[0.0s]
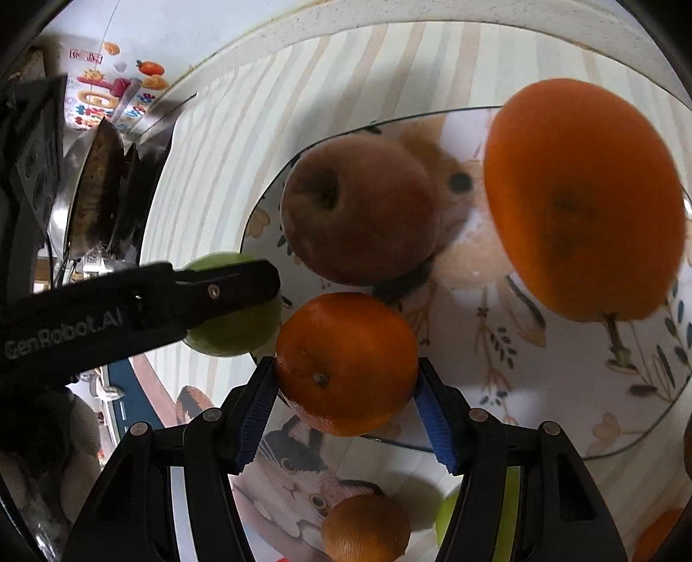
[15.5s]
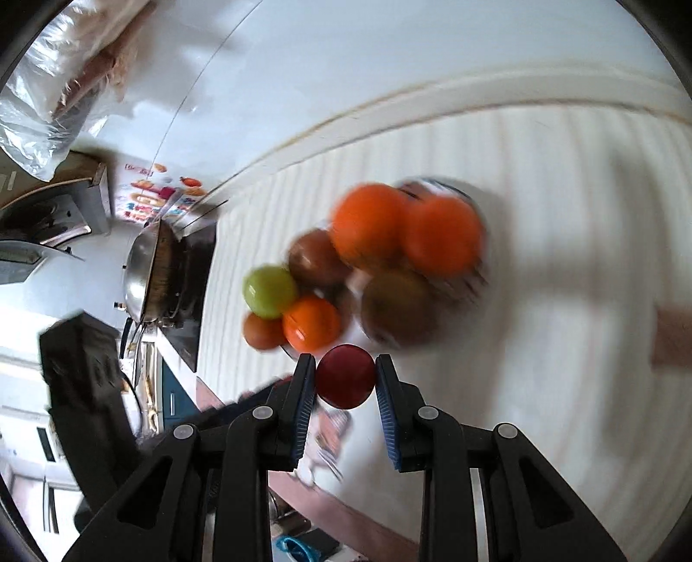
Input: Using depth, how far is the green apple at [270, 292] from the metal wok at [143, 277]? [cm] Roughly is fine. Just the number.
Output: 53
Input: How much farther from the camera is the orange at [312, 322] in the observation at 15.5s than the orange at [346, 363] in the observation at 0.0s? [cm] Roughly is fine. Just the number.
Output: 17
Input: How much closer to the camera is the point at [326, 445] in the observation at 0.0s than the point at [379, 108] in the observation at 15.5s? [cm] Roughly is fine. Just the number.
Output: 12
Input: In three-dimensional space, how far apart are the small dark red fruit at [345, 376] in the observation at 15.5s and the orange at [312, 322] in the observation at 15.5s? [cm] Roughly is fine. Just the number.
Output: 16
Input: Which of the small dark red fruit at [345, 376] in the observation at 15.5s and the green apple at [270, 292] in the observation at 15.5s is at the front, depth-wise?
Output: small dark red fruit
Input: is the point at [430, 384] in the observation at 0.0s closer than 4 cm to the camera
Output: nope
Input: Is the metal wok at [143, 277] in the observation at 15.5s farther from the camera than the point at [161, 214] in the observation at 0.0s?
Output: yep
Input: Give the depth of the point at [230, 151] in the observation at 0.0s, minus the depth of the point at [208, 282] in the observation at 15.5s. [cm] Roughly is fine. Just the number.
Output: -39
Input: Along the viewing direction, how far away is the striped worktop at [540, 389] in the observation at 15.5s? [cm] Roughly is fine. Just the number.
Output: 17
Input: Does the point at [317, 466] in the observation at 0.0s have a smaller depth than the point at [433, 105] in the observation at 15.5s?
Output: yep
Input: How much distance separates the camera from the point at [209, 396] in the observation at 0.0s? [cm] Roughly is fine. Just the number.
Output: 24
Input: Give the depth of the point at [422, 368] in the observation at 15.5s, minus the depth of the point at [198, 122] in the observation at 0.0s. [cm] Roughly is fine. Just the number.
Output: -4
